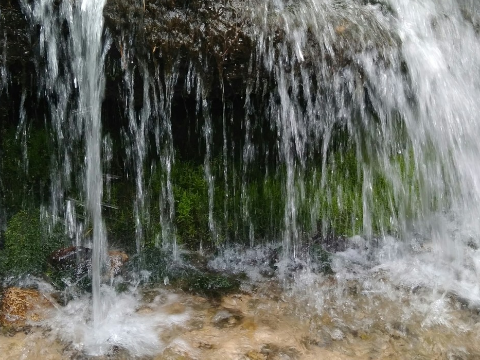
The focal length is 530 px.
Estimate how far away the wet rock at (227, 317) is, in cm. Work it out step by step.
Endpoints: (211, 318), (242, 318)
Physical span ≈ 15.8 cm
Span in pixels = 242 - 211 = 31 px
Distance = focal length × physical span / span in pixels = 530 × 15.8 / 31 = 270.1 cm
